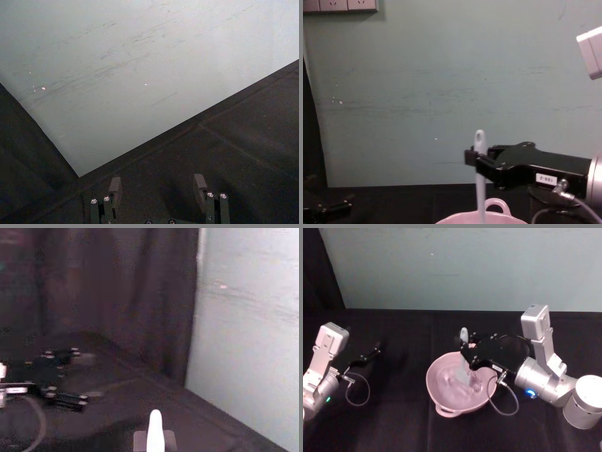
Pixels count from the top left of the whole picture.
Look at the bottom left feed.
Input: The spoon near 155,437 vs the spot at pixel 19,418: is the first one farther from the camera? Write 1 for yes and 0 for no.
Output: 0
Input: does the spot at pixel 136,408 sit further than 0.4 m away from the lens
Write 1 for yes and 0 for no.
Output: 1
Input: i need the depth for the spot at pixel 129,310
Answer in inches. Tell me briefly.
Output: The camera sees the spot at pixel 129,310 at a depth of 34.4 in.
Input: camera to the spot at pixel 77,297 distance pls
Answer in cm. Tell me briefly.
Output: From the viewpoint of this photo, the spot at pixel 77,297 is 78.2 cm away.
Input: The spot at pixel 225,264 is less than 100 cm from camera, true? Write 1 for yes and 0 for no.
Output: 1
